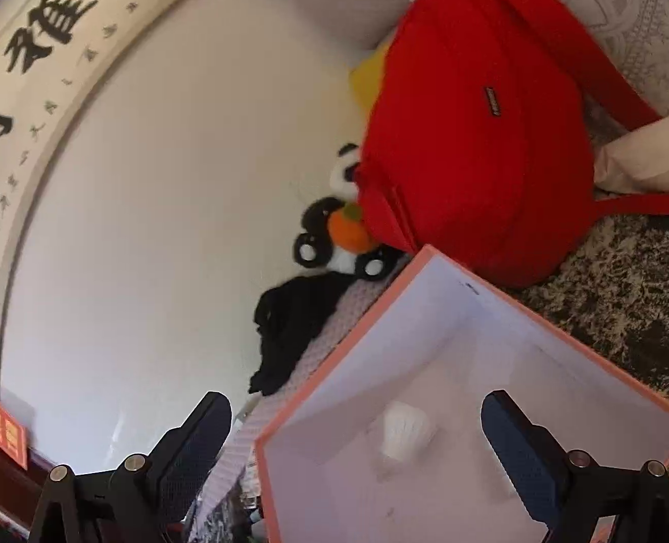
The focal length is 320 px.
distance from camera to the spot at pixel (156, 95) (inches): 22.7
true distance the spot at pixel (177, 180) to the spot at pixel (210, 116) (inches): 6.7
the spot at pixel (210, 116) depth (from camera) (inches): 25.0
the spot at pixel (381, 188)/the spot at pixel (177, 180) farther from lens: spot at pixel (177, 180)
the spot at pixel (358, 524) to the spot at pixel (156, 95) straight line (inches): 36.1
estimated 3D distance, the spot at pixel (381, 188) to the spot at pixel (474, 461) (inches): 14.0
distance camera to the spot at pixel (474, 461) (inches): 9.8
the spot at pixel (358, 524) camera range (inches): 11.6
